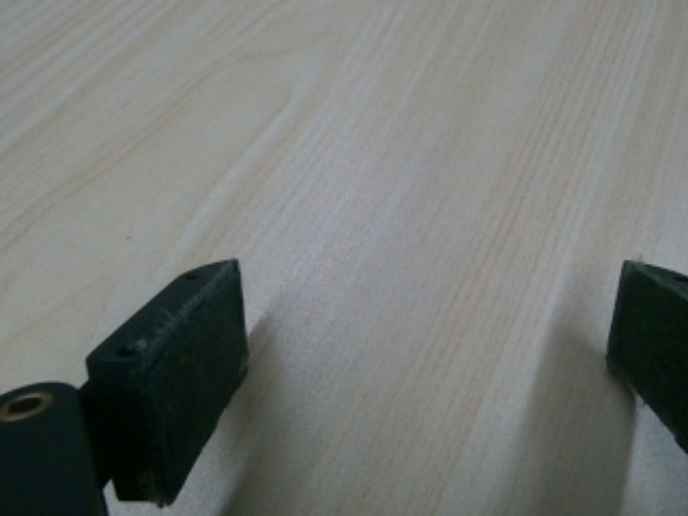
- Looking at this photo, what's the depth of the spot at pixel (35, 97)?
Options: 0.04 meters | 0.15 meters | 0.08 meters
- 0.15 meters
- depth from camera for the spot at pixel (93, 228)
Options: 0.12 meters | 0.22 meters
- 0.12 meters
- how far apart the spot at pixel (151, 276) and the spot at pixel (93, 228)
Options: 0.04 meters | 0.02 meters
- 0.02 meters
